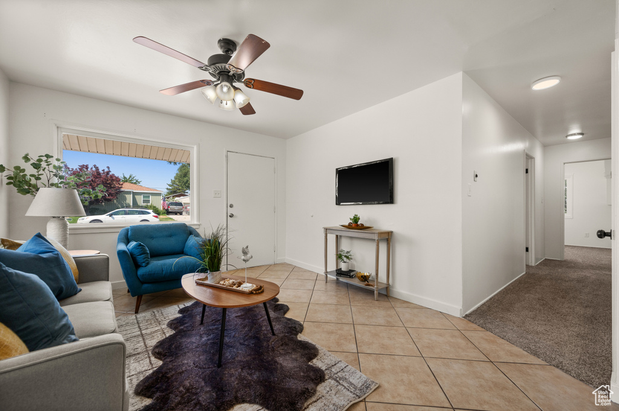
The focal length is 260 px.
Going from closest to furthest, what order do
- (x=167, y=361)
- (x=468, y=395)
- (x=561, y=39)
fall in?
(x=468, y=395) → (x=167, y=361) → (x=561, y=39)

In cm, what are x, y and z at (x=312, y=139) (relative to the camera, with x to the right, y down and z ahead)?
(5, -114, 438)

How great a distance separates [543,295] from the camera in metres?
3.08

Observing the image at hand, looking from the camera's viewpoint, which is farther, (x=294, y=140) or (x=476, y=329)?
(x=294, y=140)

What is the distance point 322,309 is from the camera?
263 centimetres

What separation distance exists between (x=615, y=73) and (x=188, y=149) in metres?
4.42

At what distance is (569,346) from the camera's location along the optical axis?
196 cm

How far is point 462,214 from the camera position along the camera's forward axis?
8.16 ft

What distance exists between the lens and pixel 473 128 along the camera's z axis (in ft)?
8.73

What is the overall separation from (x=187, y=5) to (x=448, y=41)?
6.51 feet

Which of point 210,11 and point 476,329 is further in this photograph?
point 476,329

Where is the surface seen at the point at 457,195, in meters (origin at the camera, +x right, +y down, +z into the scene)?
(1.46, -0.10, 2.52)

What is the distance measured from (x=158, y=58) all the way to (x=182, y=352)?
2.47m

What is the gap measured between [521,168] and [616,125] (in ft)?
9.44

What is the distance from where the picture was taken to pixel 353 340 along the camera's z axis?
204 cm

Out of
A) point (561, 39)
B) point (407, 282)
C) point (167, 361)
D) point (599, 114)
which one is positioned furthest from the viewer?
point (599, 114)

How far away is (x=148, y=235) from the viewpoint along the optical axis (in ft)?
10.5

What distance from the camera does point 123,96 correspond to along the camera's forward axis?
312 centimetres

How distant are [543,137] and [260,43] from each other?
18.0 feet

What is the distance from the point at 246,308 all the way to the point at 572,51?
3.77 m

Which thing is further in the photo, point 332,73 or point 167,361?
point 332,73

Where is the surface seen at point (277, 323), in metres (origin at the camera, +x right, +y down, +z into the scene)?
(-0.29, 1.06, 2.29)

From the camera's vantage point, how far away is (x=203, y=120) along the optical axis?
12.9ft
